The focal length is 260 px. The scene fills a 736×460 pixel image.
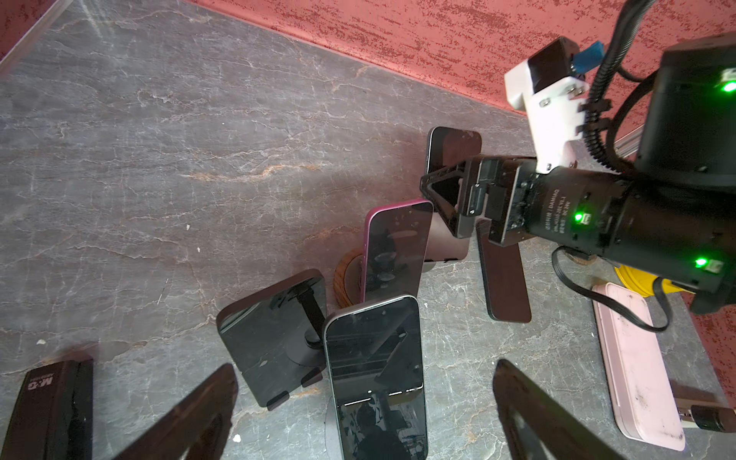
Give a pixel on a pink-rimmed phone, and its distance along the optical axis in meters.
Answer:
(396, 246), 0.242 meters

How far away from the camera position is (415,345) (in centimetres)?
19.2

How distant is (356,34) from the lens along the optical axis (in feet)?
1.61

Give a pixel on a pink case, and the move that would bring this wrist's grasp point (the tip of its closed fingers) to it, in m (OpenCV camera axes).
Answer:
(637, 366), offset (0.394, 0.136, 0.279)

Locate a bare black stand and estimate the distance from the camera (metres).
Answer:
(274, 338), 0.190 metres

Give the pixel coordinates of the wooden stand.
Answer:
(344, 274)

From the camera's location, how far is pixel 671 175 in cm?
13.9

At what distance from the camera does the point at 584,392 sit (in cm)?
36.7

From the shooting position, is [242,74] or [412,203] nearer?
[412,203]

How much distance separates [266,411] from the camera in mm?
256

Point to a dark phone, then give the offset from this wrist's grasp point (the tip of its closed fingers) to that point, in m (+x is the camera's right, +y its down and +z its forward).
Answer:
(374, 374), offset (0.007, 0.047, 0.091)

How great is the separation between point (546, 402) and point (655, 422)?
1.568ft

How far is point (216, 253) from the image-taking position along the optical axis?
29.7 cm

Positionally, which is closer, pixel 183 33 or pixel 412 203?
pixel 412 203

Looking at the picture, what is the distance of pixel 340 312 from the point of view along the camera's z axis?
170 mm

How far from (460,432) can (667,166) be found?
303 millimetres

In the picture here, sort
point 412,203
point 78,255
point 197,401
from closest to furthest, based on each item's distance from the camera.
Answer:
point 197,401, point 412,203, point 78,255

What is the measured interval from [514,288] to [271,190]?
0.38 meters

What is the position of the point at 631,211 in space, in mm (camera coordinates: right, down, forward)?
(167, -10, 162)

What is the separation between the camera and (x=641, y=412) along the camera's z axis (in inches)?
13.60

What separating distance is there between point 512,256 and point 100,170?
1.830 ft

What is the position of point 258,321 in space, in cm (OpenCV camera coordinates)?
(-6.9, 5.6, 16.8)
